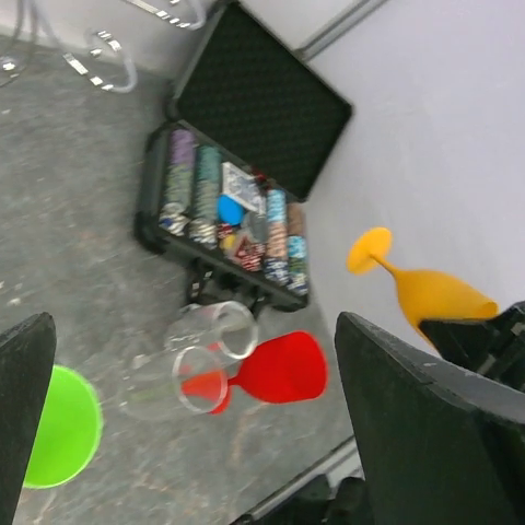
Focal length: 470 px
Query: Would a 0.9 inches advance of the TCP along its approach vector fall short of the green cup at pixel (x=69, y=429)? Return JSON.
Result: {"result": true}
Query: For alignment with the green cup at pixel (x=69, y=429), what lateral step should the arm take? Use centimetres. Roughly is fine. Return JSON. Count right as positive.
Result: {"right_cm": -10}
